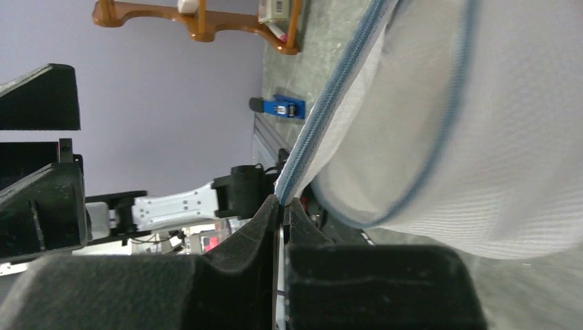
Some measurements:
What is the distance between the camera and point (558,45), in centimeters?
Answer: 17.4 centimeters
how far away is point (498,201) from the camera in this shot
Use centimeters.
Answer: 21.0 centimeters
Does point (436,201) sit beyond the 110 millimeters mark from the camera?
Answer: yes
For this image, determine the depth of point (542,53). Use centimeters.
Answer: 18.0 centimeters
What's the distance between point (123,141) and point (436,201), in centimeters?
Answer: 68.1 centimeters
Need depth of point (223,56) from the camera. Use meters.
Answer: 0.676 meters
